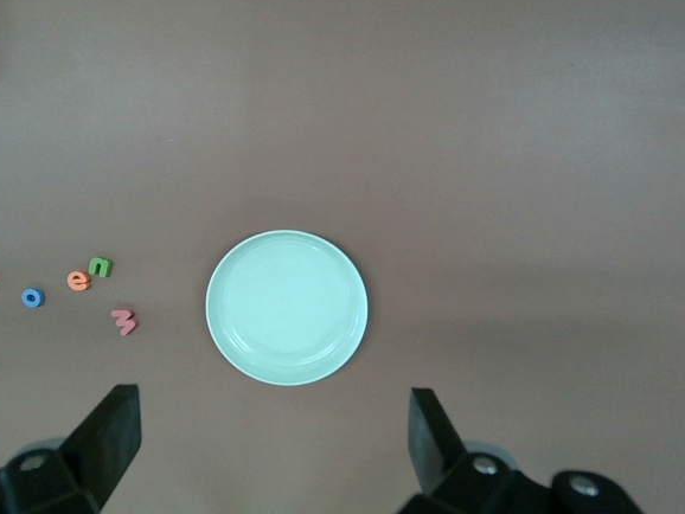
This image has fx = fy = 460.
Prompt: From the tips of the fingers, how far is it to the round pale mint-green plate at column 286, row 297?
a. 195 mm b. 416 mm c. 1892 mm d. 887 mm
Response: b.

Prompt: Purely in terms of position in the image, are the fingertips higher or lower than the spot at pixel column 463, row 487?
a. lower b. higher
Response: b.

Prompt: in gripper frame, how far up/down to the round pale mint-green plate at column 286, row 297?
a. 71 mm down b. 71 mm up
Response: a.

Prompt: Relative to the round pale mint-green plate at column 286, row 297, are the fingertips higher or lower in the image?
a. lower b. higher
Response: a.

